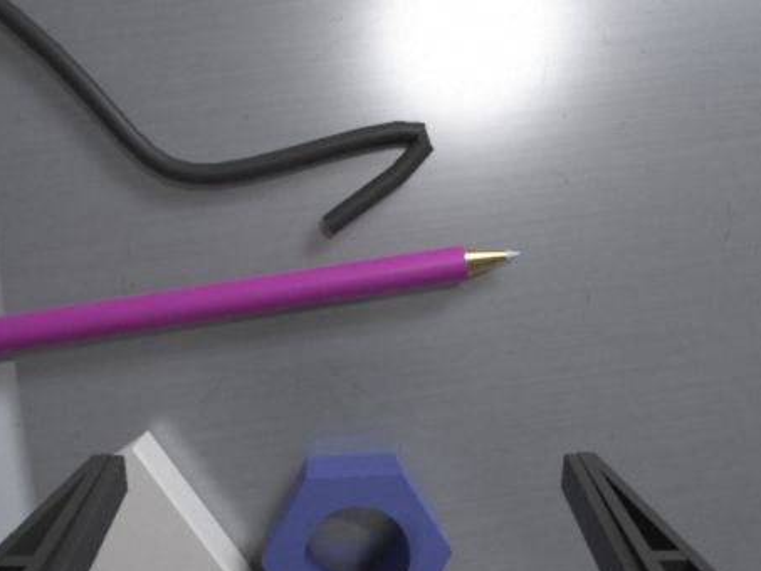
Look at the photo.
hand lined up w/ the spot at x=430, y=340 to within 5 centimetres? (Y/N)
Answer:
Y
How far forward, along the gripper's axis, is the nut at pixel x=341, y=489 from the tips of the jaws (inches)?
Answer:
2.2 inches
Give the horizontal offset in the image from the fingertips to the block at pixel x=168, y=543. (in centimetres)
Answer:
4.2 centimetres to the left
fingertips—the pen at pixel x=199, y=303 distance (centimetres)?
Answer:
8.6 centimetres
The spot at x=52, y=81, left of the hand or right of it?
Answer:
left
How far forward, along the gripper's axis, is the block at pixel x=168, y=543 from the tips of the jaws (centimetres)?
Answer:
5.6 centimetres
